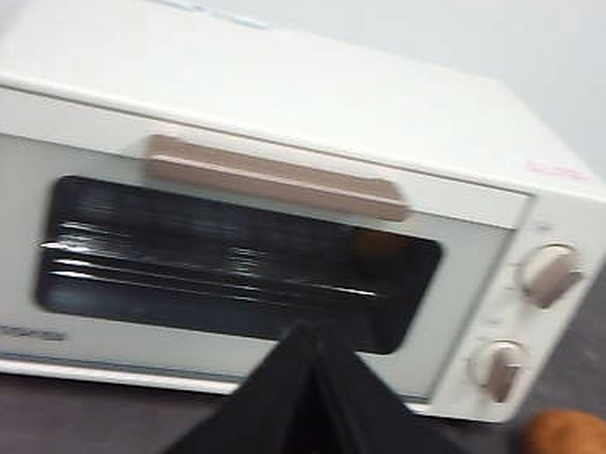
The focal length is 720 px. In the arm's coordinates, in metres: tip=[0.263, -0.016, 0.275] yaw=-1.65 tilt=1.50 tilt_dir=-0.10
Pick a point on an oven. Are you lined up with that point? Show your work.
Oven: pixel (267, 216)
Spot straight below the gripper: below the picture
Gap right in the picture ≈ 0.005 m
Gap up in the picture ≈ 0.252 m
Picture right, in the arm's axes = (cos(yaw), sin(yaw)) = (cos(-1.65), sin(-1.65)) = (-0.079, -0.997)
Picture up, in the arm's axes = (-sin(yaw), cos(yaw)) = (0.997, -0.079)
Move = gap right × picture right + gap up × picture up = 0.005 × (-0.079, -0.997) + 0.252 × (0.997, -0.079) = (0.251, -0.025) m
Target = tip + move = (0.263, -0.016) + (0.251, -0.025) = (0.514, -0.041) m
Distance to move = √(0.251² + (-0.025)²) = 0.252 m
Lined up (within 0.02 m)? 0.252 ≥ 0.02, so no
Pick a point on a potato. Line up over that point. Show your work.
Potato: pixel (581, 448)
Spot straight below the gripper: below the picture
Gap right in the picture ≈ 0.237 m
Gap up in the picture ≈ 0.250 m
Picture right, in the arm's axes = (cos(yaw), sin(yaw)) = (cos(-1.65), sin(-1.65)) = (-0.079, -0.997)
Picture up, in the arm's axes = (-sin(yaw), cos(yaw)) = (0.997, -0.079)
Move = gap right × picture right + gap up × picture up = 0.237 × (-0.079, -0.997) + 0.250 × (0.997, -0.079) = (0.231, -0.256) m
Target = tip + move = (0.263, -0.016) + (0.231, -0.256) = (0.494, -0.272) m
Distance to move = √(0.231² + (-0.256)²) = 0.345 m
Already lined up (within 0.02 m)? 0.345 ≥ 0.02, so no
